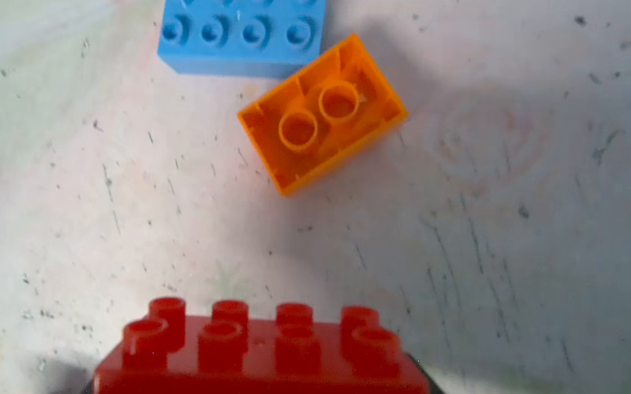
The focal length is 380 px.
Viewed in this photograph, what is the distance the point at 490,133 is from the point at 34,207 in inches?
7.67

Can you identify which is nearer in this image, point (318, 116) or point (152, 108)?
point (318, 116)

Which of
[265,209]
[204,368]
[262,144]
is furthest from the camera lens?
[265,209]

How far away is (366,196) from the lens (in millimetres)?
150

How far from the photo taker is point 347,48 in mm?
131

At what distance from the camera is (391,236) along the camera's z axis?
0.15 metres

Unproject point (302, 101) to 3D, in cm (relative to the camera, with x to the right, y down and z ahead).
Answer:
(-0.5, -3.3, 13.7)

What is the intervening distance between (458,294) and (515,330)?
0.02 meters

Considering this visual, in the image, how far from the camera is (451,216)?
14.8cm

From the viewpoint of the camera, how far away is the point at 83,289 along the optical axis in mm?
155

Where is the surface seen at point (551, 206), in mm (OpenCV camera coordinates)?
(78, 2, 146)

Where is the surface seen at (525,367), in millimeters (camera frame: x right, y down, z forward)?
(66, 51, 144)

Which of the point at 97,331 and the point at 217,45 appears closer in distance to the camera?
the point at 217,45

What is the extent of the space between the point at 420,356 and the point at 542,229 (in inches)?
2.27

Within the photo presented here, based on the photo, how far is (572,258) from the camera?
14.5 centimetres

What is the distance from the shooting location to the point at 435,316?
0.481 ft

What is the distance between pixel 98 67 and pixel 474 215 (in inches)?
6.66

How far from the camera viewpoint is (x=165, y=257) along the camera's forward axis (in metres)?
0.15

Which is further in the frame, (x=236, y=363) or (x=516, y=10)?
(x=516, y=10)

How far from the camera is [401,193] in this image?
149mm

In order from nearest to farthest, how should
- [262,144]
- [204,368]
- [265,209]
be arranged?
[204,368]
[262,144]
[265,209]

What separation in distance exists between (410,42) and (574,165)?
2.66 inches
